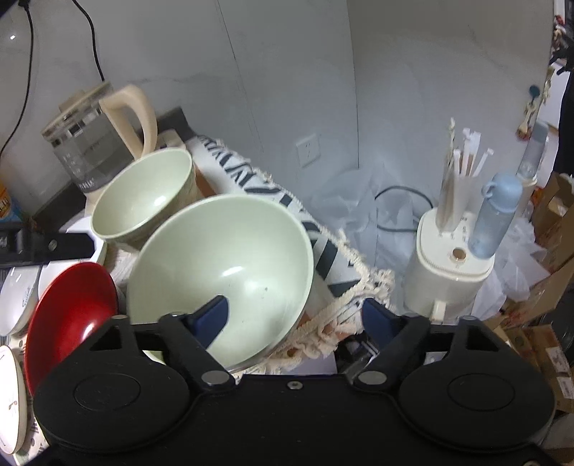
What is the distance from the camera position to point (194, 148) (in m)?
0.445

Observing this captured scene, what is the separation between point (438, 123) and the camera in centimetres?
62.5

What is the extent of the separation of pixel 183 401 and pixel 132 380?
0.015 m

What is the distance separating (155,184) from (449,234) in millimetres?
593

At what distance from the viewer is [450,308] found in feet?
1.882

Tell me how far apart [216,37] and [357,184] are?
0.673 meters

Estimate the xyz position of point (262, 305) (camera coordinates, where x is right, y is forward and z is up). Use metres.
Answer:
(-0.030, 0.242, -0.065)

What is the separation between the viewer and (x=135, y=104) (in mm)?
299

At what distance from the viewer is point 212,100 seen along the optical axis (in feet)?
1.847

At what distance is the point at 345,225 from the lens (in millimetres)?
869

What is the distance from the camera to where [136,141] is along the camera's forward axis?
0.367 meters

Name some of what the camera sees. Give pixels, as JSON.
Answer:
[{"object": "red bowl", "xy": [68, 308]}]

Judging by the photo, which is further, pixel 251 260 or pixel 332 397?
pixel 251 260

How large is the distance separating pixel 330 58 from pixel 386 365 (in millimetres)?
837

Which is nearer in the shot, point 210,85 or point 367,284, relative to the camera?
point 367,284

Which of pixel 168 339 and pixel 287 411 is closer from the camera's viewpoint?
pixel 287 411

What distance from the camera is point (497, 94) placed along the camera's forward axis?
1.356 ft

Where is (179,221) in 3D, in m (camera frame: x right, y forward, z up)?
(-0.104, 0.226, 0.014)
